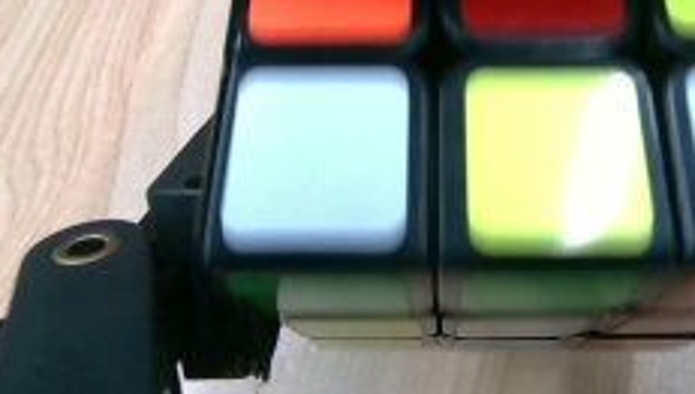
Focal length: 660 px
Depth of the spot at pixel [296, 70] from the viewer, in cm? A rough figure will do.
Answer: Close to 7 cm.
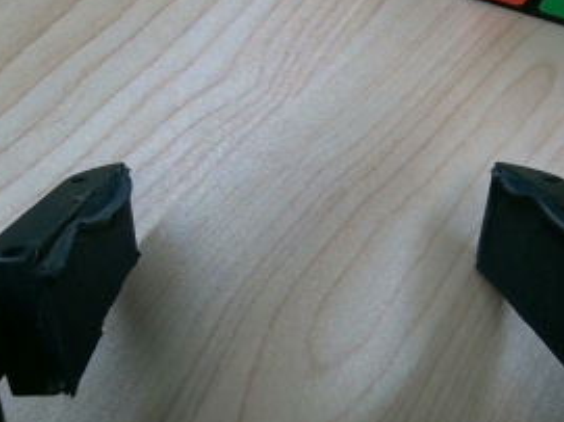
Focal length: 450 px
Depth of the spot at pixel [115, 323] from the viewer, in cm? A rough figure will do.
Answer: Close to 10 cm.
